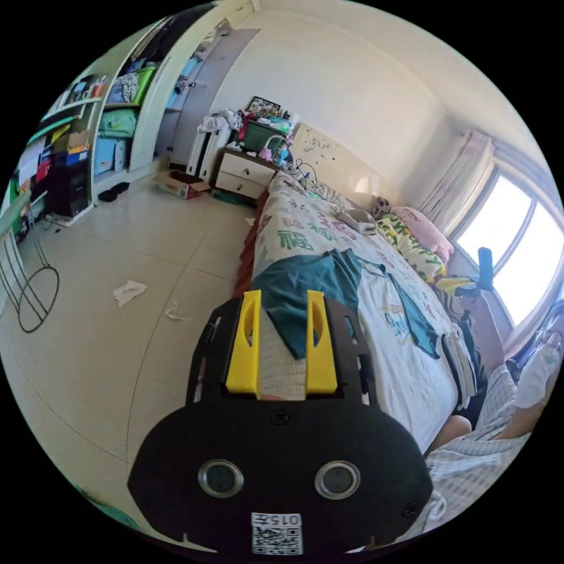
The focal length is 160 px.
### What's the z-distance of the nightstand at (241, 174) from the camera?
123.7 centimeters

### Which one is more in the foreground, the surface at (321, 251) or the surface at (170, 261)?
the surface at (321, 251)

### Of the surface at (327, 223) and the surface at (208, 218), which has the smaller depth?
the surface at (327, 223)

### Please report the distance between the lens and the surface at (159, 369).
41.4 centimeters

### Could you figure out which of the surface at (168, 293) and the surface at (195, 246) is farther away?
the surface at (195, 246)

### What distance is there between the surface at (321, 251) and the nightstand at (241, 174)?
131.3 centimeters

